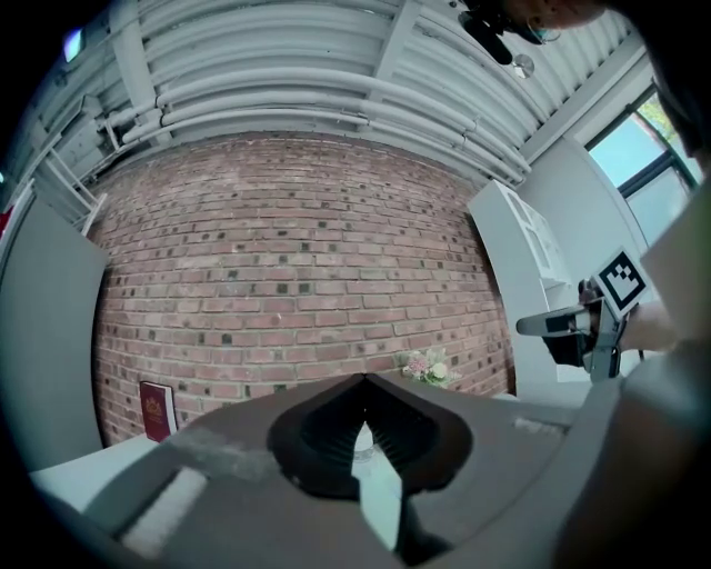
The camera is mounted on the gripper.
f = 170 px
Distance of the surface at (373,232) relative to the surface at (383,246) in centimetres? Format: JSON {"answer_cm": 8.1}
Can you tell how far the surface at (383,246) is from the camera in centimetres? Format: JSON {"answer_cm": 74.7}
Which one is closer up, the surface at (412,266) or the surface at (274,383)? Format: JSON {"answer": "surface at (274,383)"}
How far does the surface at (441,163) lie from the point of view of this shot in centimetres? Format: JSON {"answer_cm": 123.9}
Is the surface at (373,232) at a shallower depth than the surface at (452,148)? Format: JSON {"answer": true}
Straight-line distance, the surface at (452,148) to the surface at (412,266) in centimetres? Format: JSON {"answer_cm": 132.1}
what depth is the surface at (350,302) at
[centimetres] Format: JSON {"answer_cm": 62.5}
